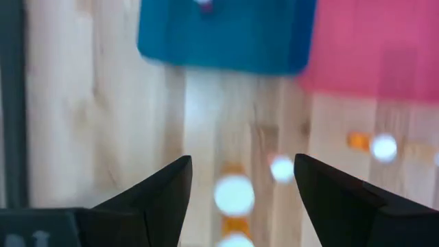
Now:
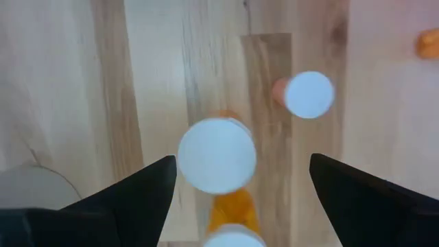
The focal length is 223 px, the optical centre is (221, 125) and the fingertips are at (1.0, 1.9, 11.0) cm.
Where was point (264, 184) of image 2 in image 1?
[256, 214]
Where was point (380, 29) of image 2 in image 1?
[328, 128]
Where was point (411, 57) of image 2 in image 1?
[344, 146]
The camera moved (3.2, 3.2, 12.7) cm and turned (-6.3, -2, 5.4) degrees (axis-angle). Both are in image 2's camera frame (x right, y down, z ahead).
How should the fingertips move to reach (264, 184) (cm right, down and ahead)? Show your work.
Match in image 1: (256, 214)
Lens distortion: small
With the camera's turn undone = (256, 214) rotated by (6.3, 2, -5.4) degrees = (269, 183)
Parallax in x = 269 - 264 = 5 px, too small to triangulate
Depth by eye ≈ 19.7 cm
Right of the camera = (x - centre x) × depth / focal length = (264 - 221) × 19.7 / 223 = 3.8 cm
Down from the camera = (y - centre y) × depth / focal length = (184 - 125) × 19.7 / 223 = 5.2 cm
From the fingertips = (right, down, depth) - fingertips = (3.8, 5.2, 19.7) - (1.0, 1.9, 11.0) = (2.8, 3.3, 8.7) cm
Is that point where the fingertips would close? no
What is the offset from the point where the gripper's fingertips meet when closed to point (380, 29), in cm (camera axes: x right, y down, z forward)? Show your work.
Match in image 1: (328, 128)
Lens distortion: small
With the camera's turn undone = (328, 128) rotated by (6.3, 2, -5.4) degrees = (337, 93)
Parallax in y = 93 - 29 = 64 px
Pixels from centre = 93 - 125 = -32 px
Depth = (focal length × move down - pixels from centre × move ahead) / parallax = (223 × 3.2 - (-32) × 12.7) / 64 = (713.6 - (-406.4)) / 64 = 1120 / 64 = 17.5 cm
Right of the camera ≈ 12.7 cm
Down from the camera ≈ -7.7 cm
From the fingertips = (right, down, depth) - fingertips = (12.7, -7.7, 17.5) - (1.0, 1.9, 11.0) = (11.7, -9.6, 6.5) cm
Is that point where the fingertips would close? no
